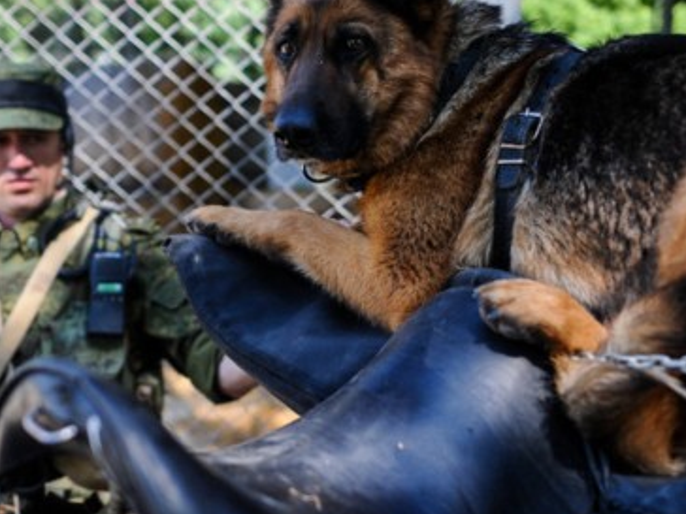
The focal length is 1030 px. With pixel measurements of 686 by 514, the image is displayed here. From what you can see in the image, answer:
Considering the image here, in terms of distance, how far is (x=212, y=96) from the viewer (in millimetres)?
5371

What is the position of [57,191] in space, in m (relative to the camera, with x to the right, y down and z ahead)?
(-1.07, -0.25, 3.85)

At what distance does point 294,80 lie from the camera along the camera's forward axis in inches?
111

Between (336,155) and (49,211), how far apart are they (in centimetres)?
144

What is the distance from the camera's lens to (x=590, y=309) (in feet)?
6.26

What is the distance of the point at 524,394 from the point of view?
1443 mm

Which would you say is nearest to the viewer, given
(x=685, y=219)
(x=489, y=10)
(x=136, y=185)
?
(x=685, y=219)

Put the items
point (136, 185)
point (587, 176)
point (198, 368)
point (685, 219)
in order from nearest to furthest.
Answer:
point (685, 219) → point (587, 176) → point (198, 368) → point (136, 185)

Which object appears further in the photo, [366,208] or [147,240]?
[147,240]

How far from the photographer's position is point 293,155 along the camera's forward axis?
2732 millimetres

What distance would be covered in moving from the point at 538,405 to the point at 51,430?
67cm

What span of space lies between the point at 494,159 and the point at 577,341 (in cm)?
74

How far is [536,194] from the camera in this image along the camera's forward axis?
81.5 inches

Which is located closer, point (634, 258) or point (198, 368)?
point (634, 258)

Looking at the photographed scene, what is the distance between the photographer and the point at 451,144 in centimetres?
256

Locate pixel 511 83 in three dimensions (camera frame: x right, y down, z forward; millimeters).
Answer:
(400, -411, 2471)

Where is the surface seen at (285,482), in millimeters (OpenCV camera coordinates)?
(-66, 259, 1176)

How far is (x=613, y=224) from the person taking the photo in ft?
6.34

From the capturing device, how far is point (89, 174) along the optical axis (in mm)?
5240

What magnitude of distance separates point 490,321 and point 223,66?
4.28 meters

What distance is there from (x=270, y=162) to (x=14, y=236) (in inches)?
74.7

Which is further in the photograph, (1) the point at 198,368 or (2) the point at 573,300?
(1) the point at 198,368

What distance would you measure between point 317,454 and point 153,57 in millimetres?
3697
